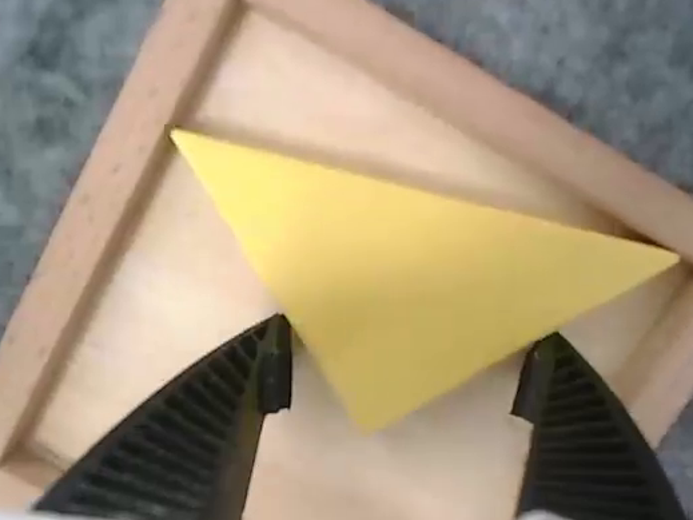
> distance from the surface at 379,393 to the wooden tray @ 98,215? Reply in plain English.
The segment joining the surface at 379,393 and the wooden tray @ 98,215 has a length of 2.6 inches.
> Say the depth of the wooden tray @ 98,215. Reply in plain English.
The distance from the camera to the wooden tray @ 98,215 comes out to 4.7 inches.
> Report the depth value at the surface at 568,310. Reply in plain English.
The image puts the surface at 568,310 at a depth of 4.6 inches.
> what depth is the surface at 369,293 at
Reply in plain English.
The camera sees the surface at 369,293 at a depth of 4.6 inches.
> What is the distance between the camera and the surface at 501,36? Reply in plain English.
Looking through the camera, the surface at 501,36 is about 4.8 inches away.
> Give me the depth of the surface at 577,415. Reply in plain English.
The estimated depth of the surface at 577,415 from the camera is 3.9 inches.
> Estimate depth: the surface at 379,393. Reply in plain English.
Relative to the camera, the surface at 379,393 sits at a depth of 4.9 inches.
